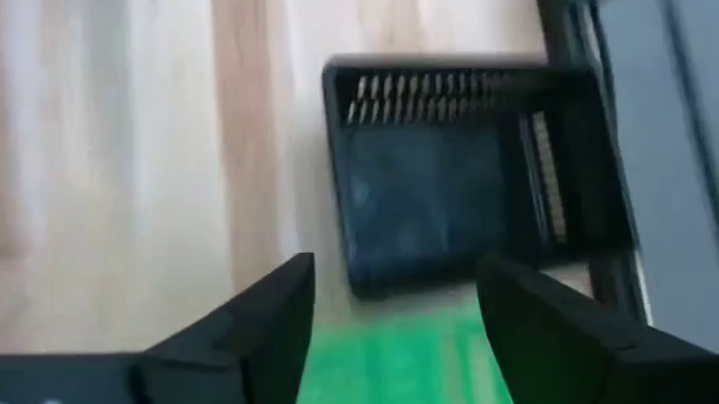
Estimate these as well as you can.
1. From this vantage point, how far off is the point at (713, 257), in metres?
1.400 m.
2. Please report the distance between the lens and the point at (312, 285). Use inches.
3.8 in.
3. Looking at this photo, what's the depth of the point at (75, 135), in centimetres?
21.0 cm.
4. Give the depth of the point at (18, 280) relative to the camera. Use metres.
0.194 m.
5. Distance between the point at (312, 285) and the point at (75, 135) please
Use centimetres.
18.3 cm.
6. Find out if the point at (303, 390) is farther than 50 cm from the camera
No.
